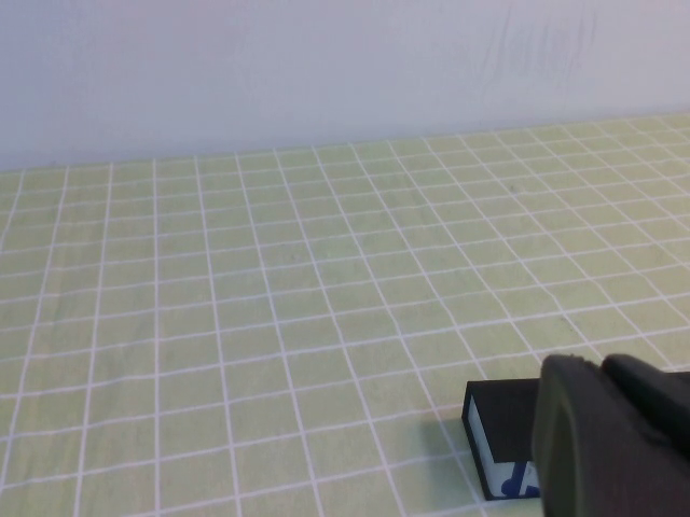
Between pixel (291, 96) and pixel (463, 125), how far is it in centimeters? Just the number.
23.0

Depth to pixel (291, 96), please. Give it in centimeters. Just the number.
77.5

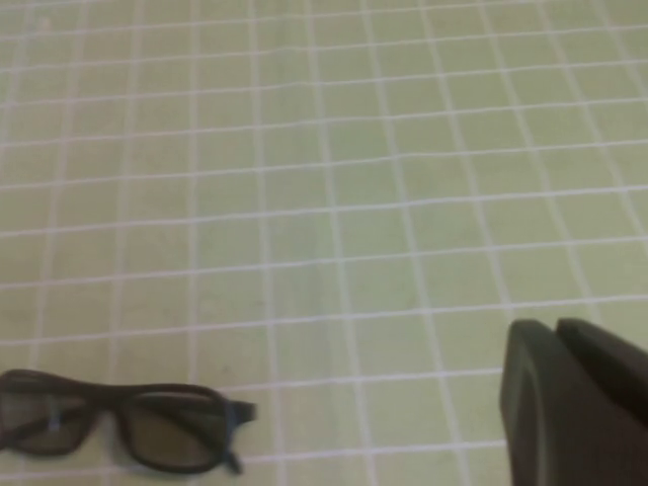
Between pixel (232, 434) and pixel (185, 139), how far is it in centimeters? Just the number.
22.4

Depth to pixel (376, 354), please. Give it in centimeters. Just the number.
36.0

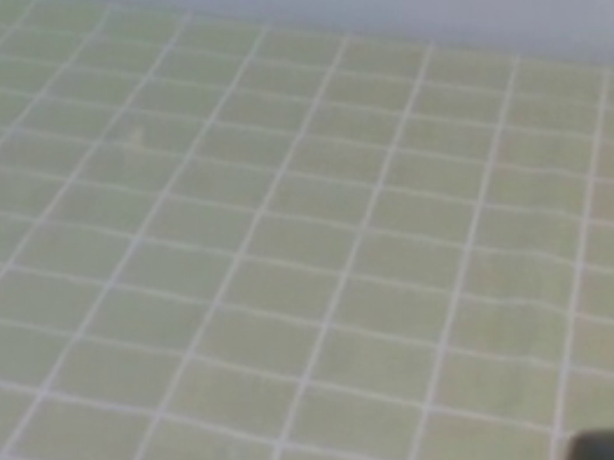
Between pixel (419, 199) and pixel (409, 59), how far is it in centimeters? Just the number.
14.9

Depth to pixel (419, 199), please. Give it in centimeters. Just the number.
68.9

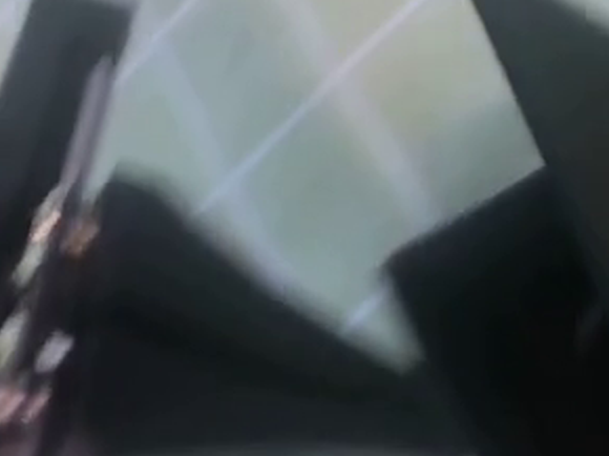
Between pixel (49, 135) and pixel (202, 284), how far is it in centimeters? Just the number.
3.6

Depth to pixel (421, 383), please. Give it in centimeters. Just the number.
23.2

